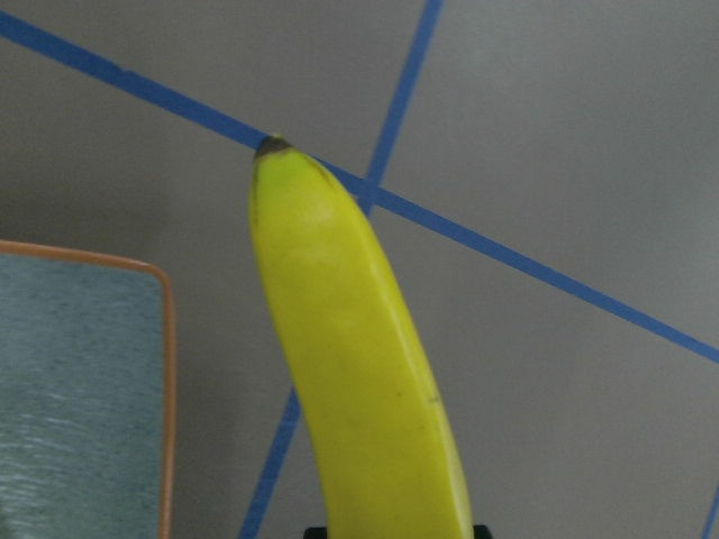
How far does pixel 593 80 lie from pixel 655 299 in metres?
0.182

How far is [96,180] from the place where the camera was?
24.2cm

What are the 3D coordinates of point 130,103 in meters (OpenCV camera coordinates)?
(-0.107, -0.079, 0.245)

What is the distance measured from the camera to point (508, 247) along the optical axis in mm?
351

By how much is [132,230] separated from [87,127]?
0.165 ft

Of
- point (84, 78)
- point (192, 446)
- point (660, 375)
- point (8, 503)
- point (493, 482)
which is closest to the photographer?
point (8, 503)

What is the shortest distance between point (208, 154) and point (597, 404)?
0.338 meters

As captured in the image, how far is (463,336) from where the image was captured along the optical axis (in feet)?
1.121

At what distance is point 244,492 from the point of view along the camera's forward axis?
28.8 centimetres

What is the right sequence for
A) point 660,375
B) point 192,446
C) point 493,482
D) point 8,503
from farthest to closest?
point 660,375 → point 493,482 → point 192,446 → point 8,503

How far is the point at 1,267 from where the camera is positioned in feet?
0.592

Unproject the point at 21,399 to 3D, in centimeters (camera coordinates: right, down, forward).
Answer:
(-12.4, 4.7, 19.1)

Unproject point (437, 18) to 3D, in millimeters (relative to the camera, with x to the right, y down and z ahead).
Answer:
(46, -151, 310)

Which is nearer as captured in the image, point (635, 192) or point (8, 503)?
point (8, 503)

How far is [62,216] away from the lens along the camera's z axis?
0.237 m

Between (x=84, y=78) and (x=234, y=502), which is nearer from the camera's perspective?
(x=84, y=78)

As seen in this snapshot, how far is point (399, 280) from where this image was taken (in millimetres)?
317

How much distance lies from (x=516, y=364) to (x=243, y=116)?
0.795ft

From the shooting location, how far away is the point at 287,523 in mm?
300

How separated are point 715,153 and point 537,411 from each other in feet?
0.887

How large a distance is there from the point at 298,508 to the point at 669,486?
0.346m

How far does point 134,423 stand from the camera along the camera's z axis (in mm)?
210

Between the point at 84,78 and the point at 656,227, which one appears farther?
the point at 656,227
